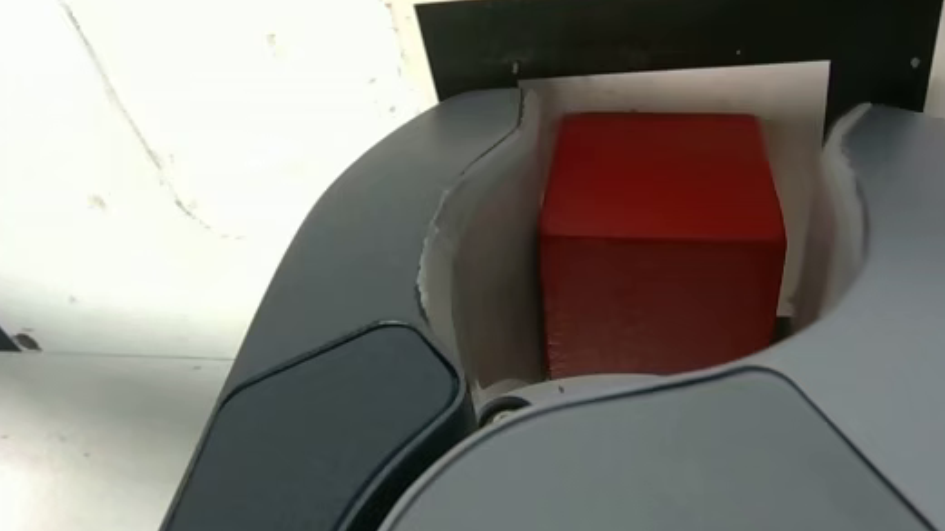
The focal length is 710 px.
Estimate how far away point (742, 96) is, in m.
0.141
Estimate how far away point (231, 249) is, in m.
0.191
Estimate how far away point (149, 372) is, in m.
0.233
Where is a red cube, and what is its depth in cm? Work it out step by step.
Pixel: (664, 238)
Edges: (541, 246), (784, 246)
Size in the image = 784 - 541 = 243 px
Physical size ≈ 3.9 cm
Depth = focal length × physical size / size in the image = 710 × 3.9 / 243 = 11.4 cm
